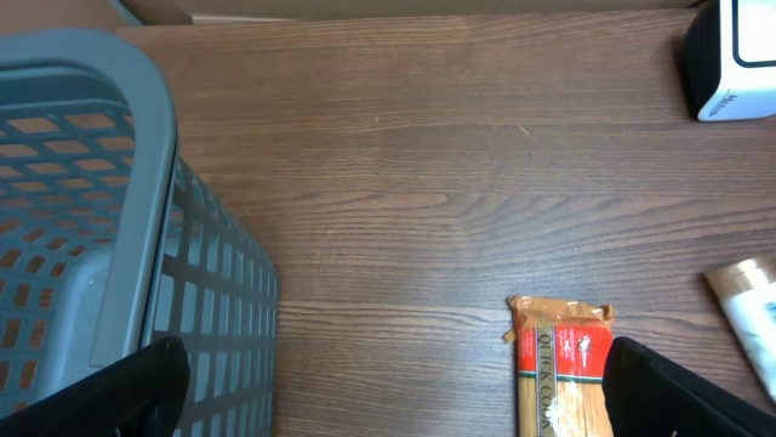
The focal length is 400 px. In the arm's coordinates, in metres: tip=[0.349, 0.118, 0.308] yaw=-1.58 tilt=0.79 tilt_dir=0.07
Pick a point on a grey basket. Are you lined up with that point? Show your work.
Grey basket: pixel (136, 266)
Going straight down, the gripper lands at: (414, 357)
Gap right in the image ~ -0.099 m
Gap up in the image ~ 0.032 m
Image right, in the arm's axes = (cos(yaw), sin(yaw)) = (cos(-1.58), sin(-1.58)) = (-0.009, -1.000)
Image up, in the arm's axes = (-sin(yaw), cos(yaw)) = (1.000, -0.009)
Move = gap right * image right + gap up * image up = -0.099 * (-0.009, -1.000) + 0.032 * (1.000, -0.009) = (0.033, 0.099) m
New position = tip + move = (0.349, 0.118) + (0.033, 0.099) = (0.382, 0.217) m
Length of the move = sqrt(0.033**2 + 0.099**2) = 0.104 m
Lined up (within 0.02 m)? 0.104 >= 0.02, so no
